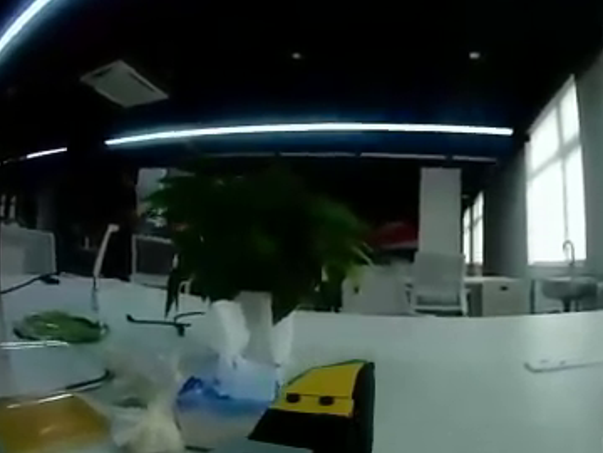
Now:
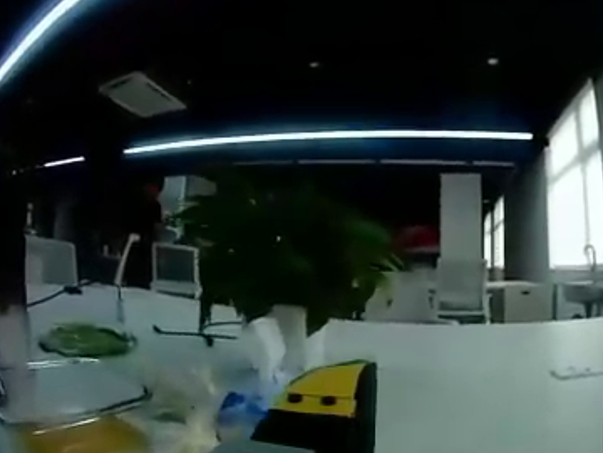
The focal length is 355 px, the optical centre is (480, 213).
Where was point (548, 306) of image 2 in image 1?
[526, 301]
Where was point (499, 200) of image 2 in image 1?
[479, 195]
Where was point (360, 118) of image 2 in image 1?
[341, 110]
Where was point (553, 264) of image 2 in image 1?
[532, 259]
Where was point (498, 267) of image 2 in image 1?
[477, 263]
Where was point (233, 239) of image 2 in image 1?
[201, 222]
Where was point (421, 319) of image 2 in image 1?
[397, 312]
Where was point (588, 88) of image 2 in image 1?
[570, 84]
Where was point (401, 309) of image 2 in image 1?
[375, 302]
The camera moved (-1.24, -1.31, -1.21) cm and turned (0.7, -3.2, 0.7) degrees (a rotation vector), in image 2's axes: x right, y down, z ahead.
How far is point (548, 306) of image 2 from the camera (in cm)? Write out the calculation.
Same point in image 1: (526, 301)
Lens distortion: small
Without the rotation = (526, 301) rotated by (-0.7, 3.2, -0.7) degrees = (548, 306)
Shift in x = 548 - 548 = 0 px, too small to triangulate
Depth by eye ≈ 299.5 cm
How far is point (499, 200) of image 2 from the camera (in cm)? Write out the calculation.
Same point in image 1: (479, 195)
Lens distortion: small
Without the rotation = (479, 195) rotated by (-0.7, 3.2, -0.7) degrees = (499, 199)
Shift in y = 199 - 200 = -1 px, too small to triangulate
Depth by eye ≈ 604.9 cm
